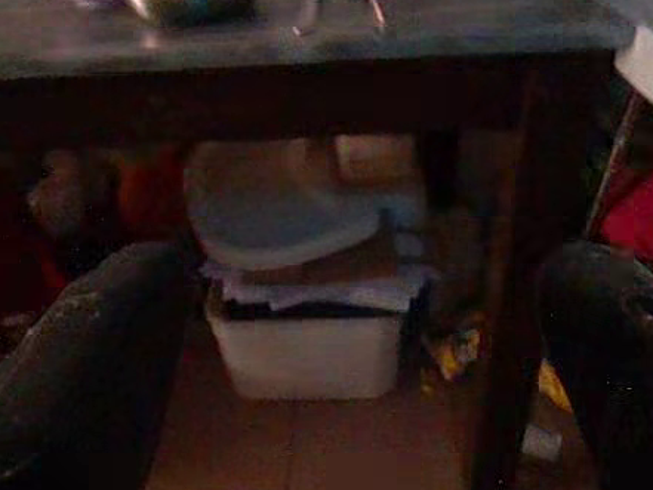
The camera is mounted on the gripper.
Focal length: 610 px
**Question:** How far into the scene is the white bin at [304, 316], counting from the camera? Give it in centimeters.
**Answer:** 92.5 centimeters

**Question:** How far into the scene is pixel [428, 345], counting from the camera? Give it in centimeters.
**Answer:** 103.4 centimeters

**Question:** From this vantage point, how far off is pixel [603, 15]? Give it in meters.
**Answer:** 0.462 meters

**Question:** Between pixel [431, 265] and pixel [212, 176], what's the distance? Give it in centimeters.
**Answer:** 41.8 centimeters

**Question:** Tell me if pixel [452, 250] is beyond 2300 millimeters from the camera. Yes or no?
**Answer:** no

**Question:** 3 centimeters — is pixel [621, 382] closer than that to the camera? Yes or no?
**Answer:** no

